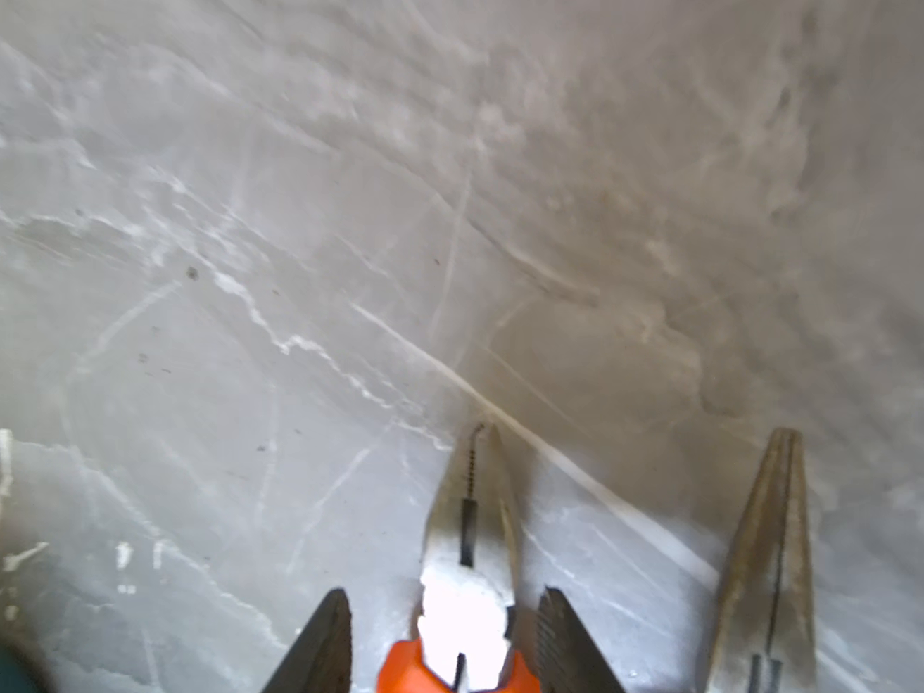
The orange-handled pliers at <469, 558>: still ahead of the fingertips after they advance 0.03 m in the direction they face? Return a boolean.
False

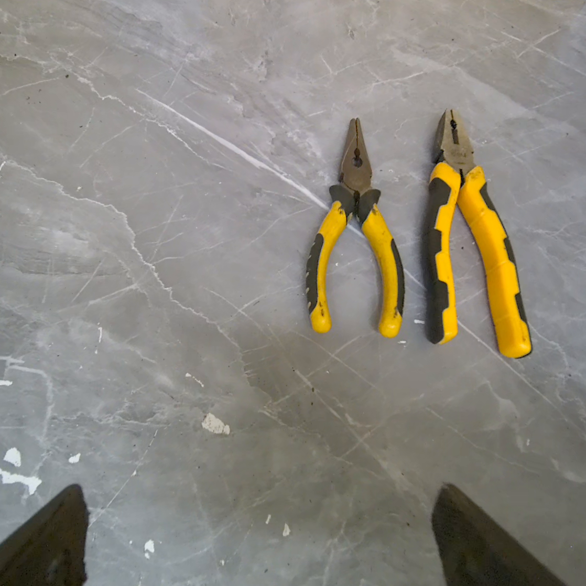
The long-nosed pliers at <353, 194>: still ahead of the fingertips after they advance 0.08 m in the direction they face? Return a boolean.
True

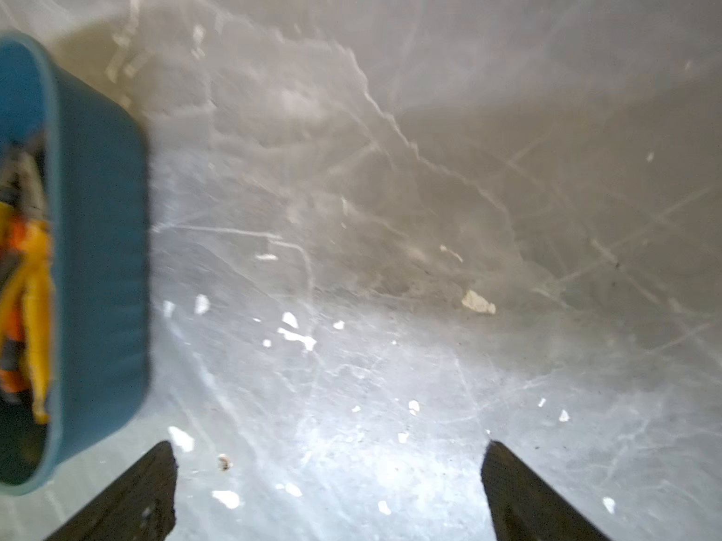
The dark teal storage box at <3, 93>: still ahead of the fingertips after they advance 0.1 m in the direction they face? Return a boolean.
True

